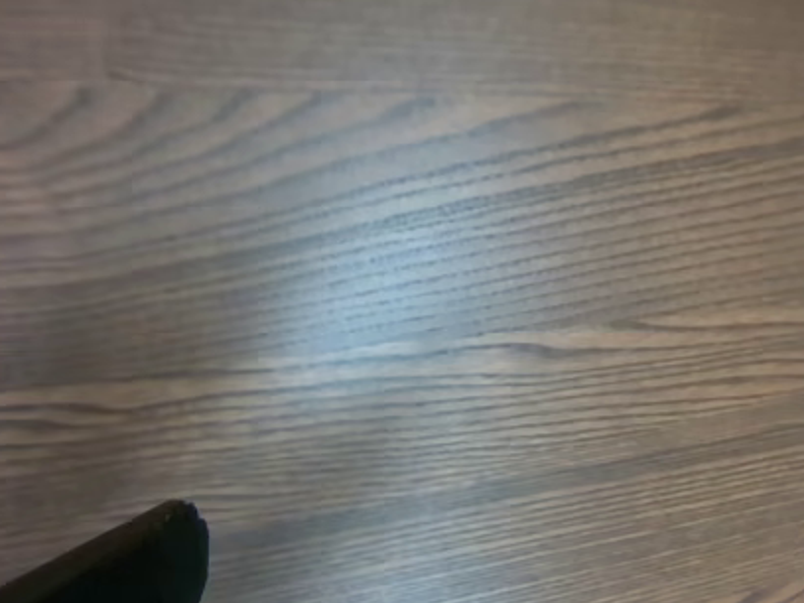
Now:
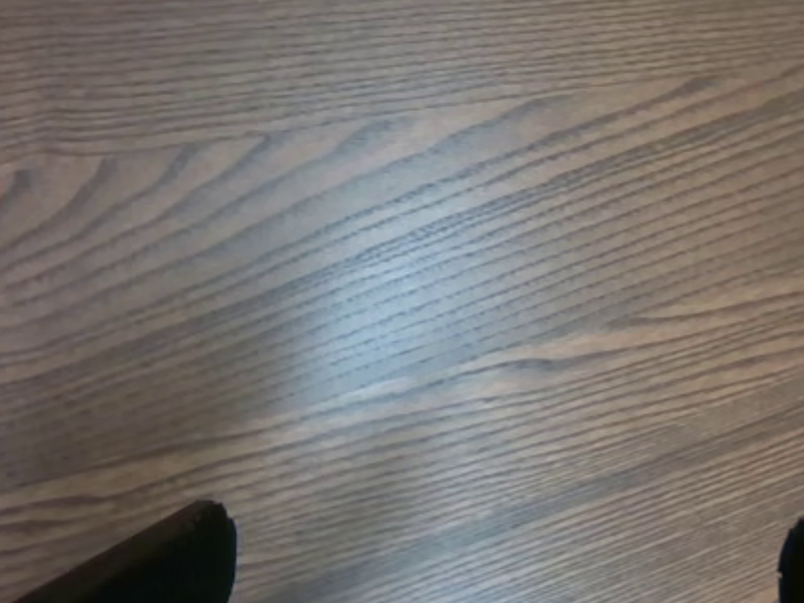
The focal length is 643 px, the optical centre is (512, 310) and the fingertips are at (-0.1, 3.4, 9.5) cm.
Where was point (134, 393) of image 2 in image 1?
[157, 315]
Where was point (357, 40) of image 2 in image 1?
[416, 19]
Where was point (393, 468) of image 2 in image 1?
[388, 426]
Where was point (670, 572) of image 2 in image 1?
[633, 567]
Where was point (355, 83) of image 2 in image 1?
[408, 59]
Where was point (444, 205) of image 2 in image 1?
[473, 186]
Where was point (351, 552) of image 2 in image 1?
[337, 500]
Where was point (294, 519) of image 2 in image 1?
[288, 459]
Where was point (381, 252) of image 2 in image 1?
[407, 221]
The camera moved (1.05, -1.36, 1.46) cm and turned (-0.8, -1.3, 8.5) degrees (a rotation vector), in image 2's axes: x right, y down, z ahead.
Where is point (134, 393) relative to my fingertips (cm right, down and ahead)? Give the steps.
Match in image 1: (157, 315)
Lens distortion: small
With the camera's turn undone = (157, 315) rotated by (0.8, 1.3, -8.5) degrees = (180, 357)
Parallax in x = 180 - 134 = 46 px
Pixels from centre = 180 - 512 = -332 px
Depth = (focal length * move right - pixels from centre * move ahead) / parallax = (643 * 1.05 - (-332) * 1.46) / 46 = (675.15 - (-484.72)) / 46 = 1159.87 / 46 = 25.2 cm
Right of the camera ≈ -15.0 cm
Down from the camera ≈ 3.3 cm
From the fingertips = (right, down, depth) - fingertips = (-15.0, 3.3, 25.2) - (-0.1, 3.4, 9.5) = (-14.9, -0.1, 15.7) cm
Would the fingertips close on that exact spot? no
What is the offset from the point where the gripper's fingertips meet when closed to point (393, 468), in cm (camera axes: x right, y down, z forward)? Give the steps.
Match in image 1: (388, 426)
Lens distortion: small
With the camera's turn undone = (388, 426) rotated by (0.8, 1.3, -8.5) degrees = (421, 432)
Parallax in y = 432 - 468 = -36 px
Pixels from centre = 432 - 310 = 122 px
Depth = (focal length * move down - pixels from centre * move ahead) / parallax = (643 * (-1.36) - 122 * 1.46) / (-36) = (-874.48 - 178.12) / (-36) = -1052.6 / (-36) = 29.2 cm
Right of the camera = (x - centre x) * depth / focal length = (393 - 512) * 29.2 / 643 = -5.4 cm
Down from the camera = (y - centre y) * depth / focal length = (468 - 310) * 29.2 / 643 = 7.2 cm
From the fingertips = (right, down, depth) - fingertips = (-5.4, 7.2, 29.2) - (-0.1, 3.4, 9.5) = (-5.3, 3.8, 19.7) cm
Would the fingertips close on that exact spot? no
